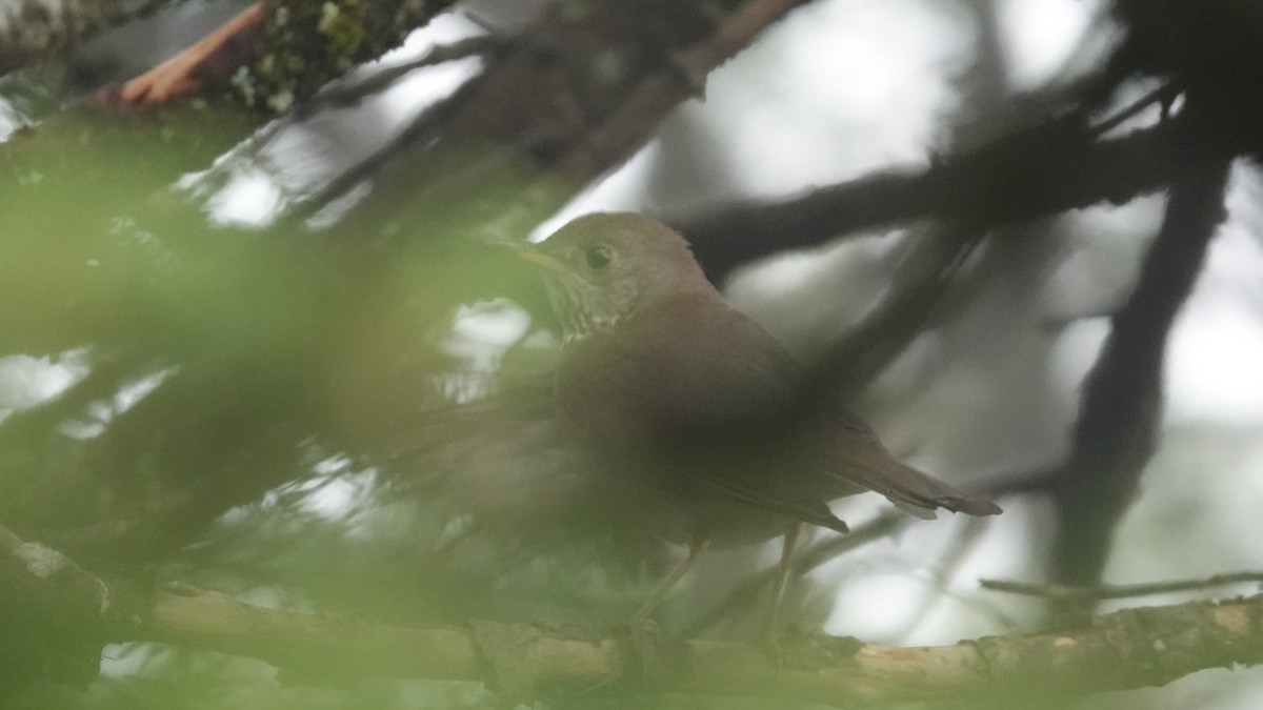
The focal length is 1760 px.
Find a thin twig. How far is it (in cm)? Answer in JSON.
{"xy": [397, 73], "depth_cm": 63.1}
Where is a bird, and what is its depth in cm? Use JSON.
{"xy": [702, 402], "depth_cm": 49.1}
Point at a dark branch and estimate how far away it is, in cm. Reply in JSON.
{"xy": [1137, 360], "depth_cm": 50.7}
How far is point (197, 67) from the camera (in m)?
0.618
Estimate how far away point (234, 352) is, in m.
0.424
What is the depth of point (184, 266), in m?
0.426
